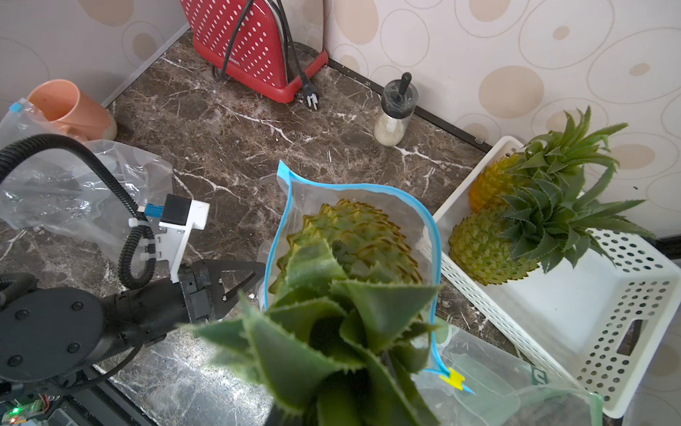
I want to know how far pixel <277, 188> is from the camera.
A. 50 centimetres
B. 103 centimetres
A. 50 centimetres
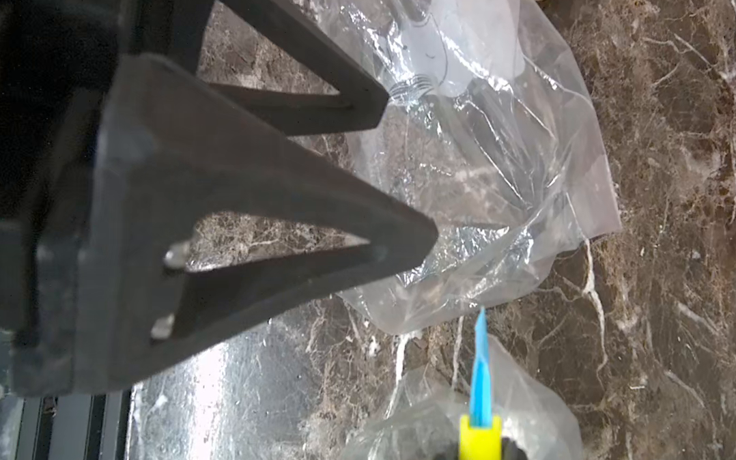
I want to know how far pixel <474, 114> is from the camera.
A. 29 centimetres
B. 43 centimetres
A. 29 centimetres
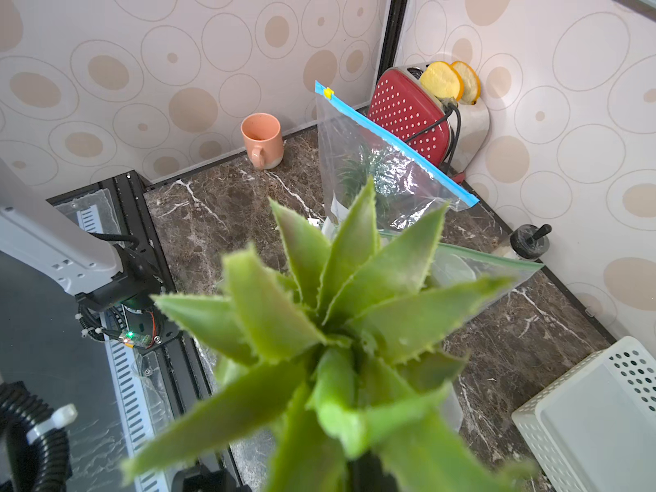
I want to know how far pixel <279, 148> is from the camera.
A. 66 centimetres
B. 107 centimetres
A. 66 centimetres
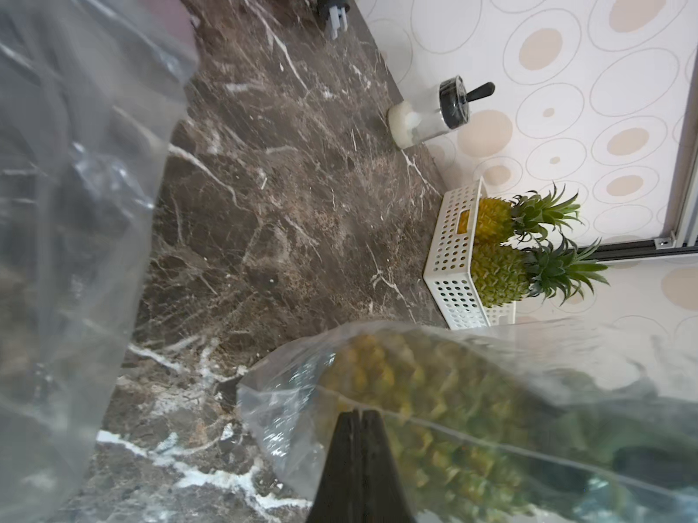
I want to know how far the white basket at <449, 271> is from the camera.
A. 93 centimetres
B. 47 centimetres
B. 47 centimetres
